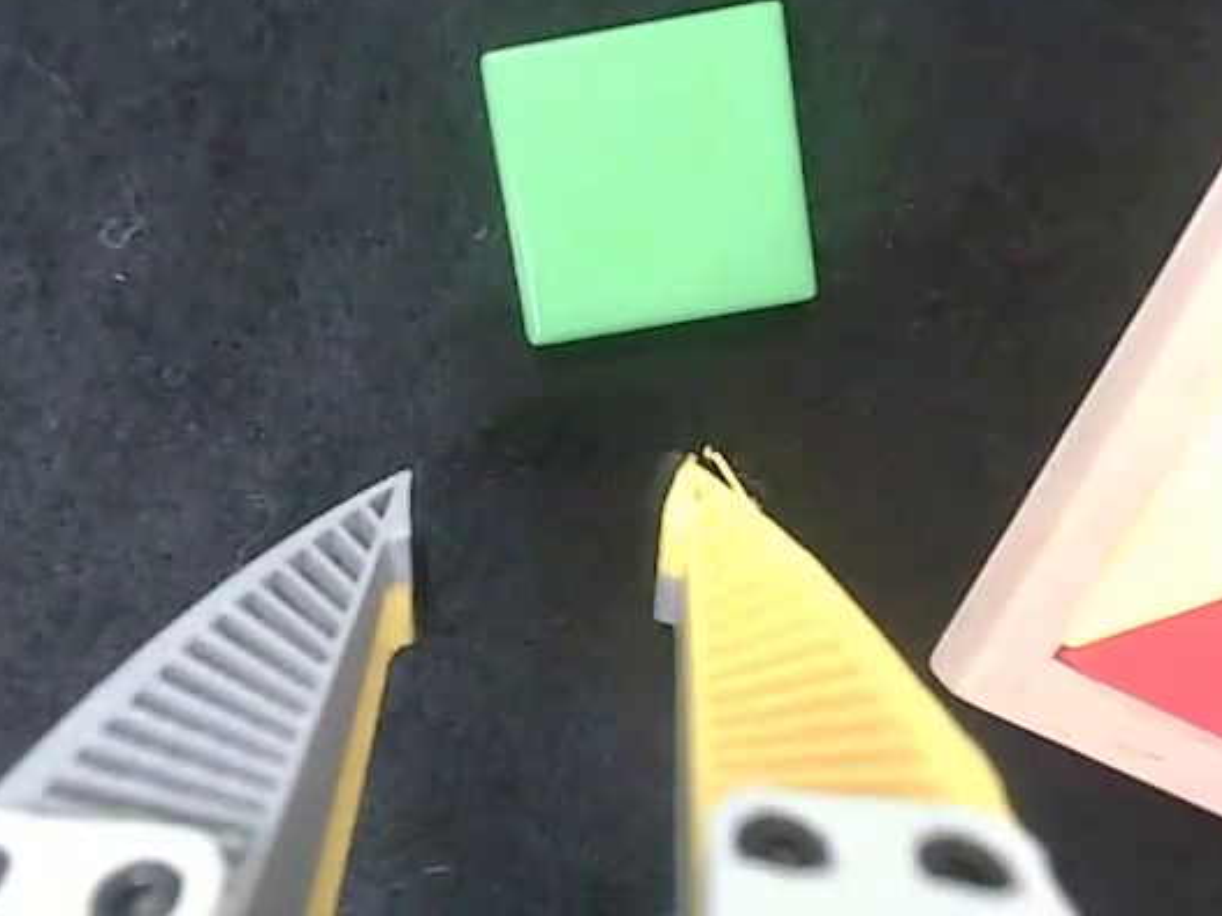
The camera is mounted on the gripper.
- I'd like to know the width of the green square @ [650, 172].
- Maybe 0.035m.
